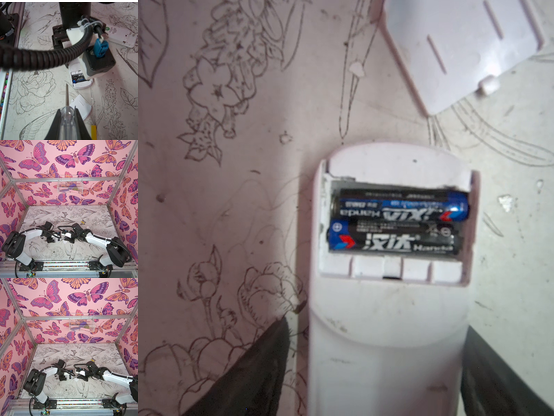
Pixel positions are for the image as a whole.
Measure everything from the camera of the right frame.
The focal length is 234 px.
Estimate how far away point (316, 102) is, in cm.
9.0
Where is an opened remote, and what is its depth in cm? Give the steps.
Pixel: (388, 342)
Endpoints: (309, 277), (470, 284)
Size in the image = √((470 − 309)² + (284 − 277)²) = 161 px
Physical size ≈ 5.3 cm
Distance from the camera = focal length × physical size / size in the image = 234 × 5.3 / 161 = 7.7 cm
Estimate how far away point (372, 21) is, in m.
0.09
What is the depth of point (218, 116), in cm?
9.0
